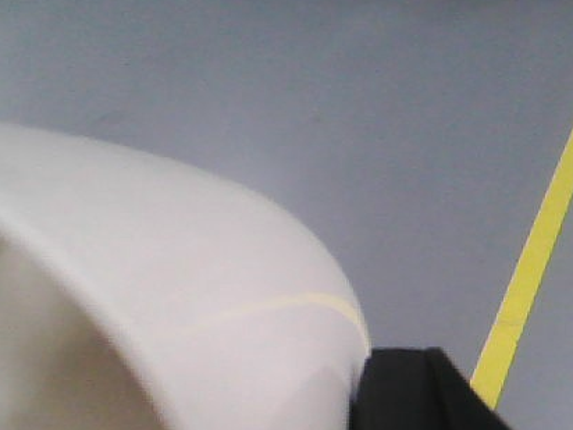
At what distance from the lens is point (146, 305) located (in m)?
0.087

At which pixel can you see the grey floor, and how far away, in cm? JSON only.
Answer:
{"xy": [302, 70], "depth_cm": 182.4}

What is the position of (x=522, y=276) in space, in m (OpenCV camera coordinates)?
(0.464, 0.121, 1.328)

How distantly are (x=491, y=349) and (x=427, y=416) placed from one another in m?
1.192

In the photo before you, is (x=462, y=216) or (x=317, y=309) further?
(x=462, y=216)

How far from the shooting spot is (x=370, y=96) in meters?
1.733

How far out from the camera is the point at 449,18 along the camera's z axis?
77.27 inches

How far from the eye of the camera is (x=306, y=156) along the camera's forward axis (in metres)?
1.590

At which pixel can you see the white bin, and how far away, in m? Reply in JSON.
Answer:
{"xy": [135, 319], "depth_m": 0.084}

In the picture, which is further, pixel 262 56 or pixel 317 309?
pixel 262 56

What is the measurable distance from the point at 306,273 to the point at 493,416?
1.71 inches

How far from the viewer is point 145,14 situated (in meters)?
2.045

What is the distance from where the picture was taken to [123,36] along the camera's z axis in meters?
1.969

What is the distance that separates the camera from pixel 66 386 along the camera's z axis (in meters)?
0.162

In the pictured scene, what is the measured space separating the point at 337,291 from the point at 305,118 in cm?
157.0

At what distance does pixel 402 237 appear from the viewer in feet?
4.612

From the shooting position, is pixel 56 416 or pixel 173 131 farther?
pixel 173 131

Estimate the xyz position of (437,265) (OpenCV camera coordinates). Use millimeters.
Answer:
(302, 100, 1354)

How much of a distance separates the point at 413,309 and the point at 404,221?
0.224m
